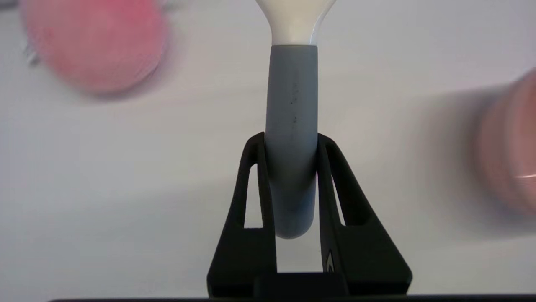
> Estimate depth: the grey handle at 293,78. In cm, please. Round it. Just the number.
11
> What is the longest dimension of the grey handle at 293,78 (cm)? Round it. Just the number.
9
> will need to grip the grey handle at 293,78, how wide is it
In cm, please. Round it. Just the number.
2
